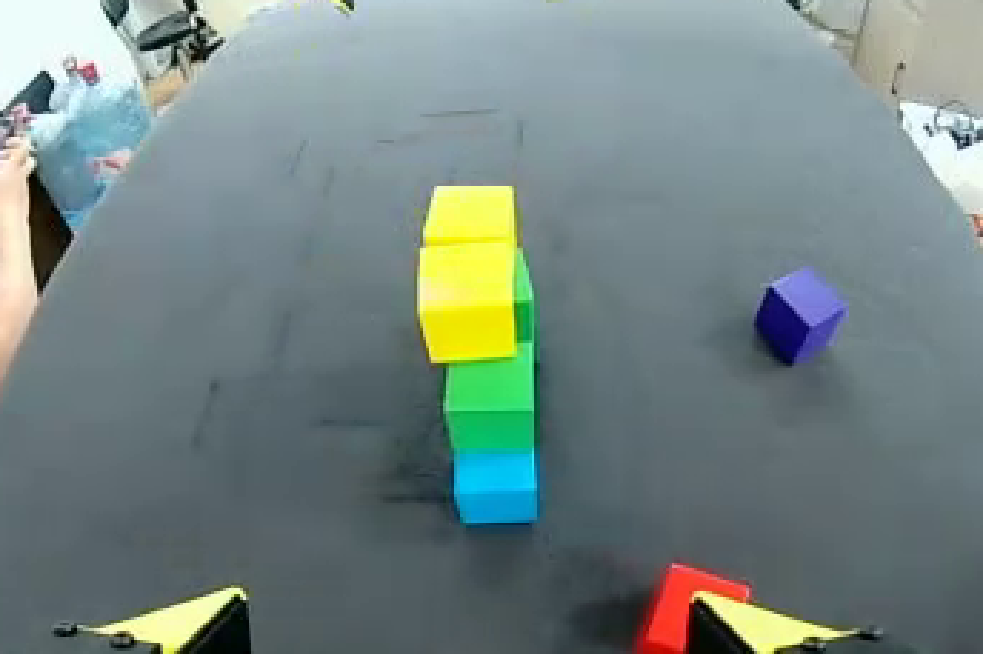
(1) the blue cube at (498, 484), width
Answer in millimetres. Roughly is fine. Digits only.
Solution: 29
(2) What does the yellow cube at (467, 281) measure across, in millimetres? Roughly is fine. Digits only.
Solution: 30
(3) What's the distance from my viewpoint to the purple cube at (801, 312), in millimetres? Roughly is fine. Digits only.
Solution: 247
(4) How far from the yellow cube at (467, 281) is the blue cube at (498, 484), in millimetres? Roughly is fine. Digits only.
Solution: 74
